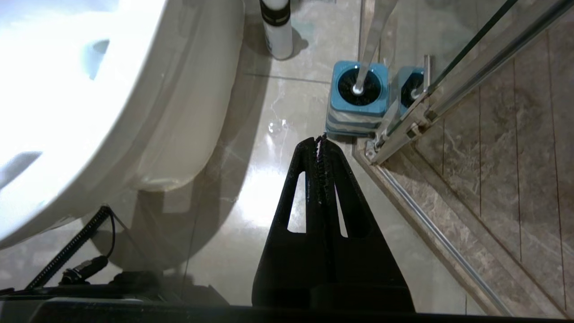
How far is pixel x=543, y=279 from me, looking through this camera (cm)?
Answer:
58.1 centimetres
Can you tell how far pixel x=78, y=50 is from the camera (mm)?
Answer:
495 millimetres
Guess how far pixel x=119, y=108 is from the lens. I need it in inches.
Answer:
11.1 inches
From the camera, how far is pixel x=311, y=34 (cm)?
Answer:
75.2 centimetres
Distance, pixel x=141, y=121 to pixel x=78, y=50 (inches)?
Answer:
11.2 inches
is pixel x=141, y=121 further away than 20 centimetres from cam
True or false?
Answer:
true
